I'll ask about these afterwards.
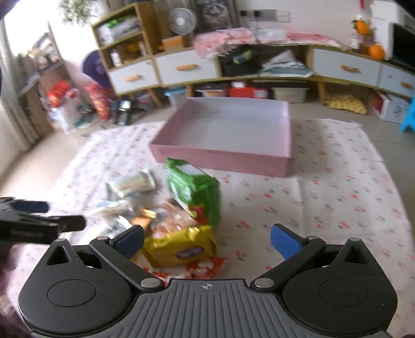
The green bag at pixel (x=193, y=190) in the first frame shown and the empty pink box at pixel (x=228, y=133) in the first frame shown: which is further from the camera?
the empty pink box
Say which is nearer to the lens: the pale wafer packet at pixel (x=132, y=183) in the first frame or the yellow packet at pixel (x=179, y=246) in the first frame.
the yellow packet
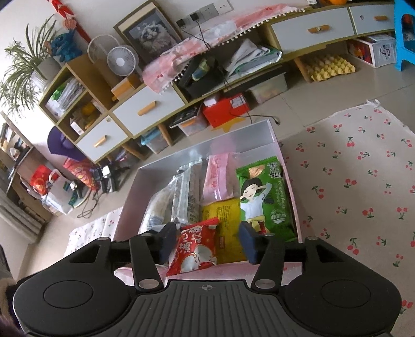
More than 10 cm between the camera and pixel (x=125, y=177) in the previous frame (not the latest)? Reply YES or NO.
YES
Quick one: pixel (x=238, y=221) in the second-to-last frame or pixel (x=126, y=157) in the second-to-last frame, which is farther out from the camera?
pixel (x=126, y=157) in the second-to-last frame
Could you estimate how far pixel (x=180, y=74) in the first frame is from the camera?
104.9 cm
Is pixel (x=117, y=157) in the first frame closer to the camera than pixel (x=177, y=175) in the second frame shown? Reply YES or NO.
NO
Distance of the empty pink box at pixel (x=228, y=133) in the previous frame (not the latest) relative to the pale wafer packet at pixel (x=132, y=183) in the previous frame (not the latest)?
22.7 cm
